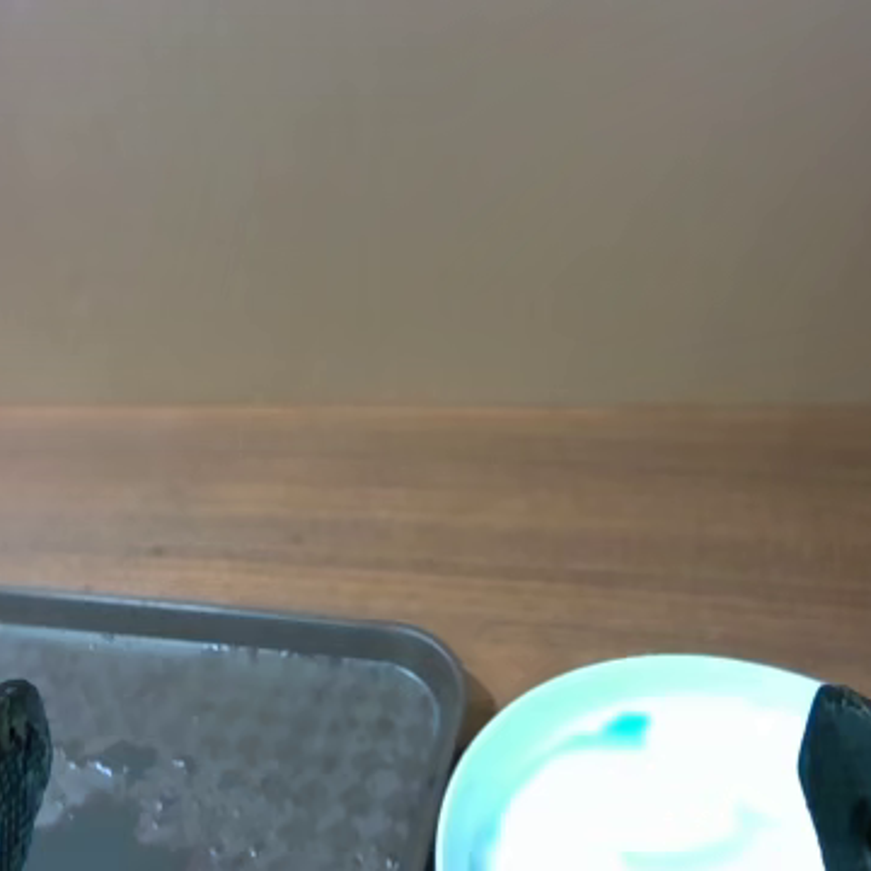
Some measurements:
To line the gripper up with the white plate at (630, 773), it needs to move 7.7 cm right.
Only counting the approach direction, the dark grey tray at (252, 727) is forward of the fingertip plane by 18.4 cm.
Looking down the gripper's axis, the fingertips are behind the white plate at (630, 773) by 14.7 cm.
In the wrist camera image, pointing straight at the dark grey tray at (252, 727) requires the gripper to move down.
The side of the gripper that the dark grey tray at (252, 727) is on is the left.
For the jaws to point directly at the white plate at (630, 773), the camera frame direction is down.
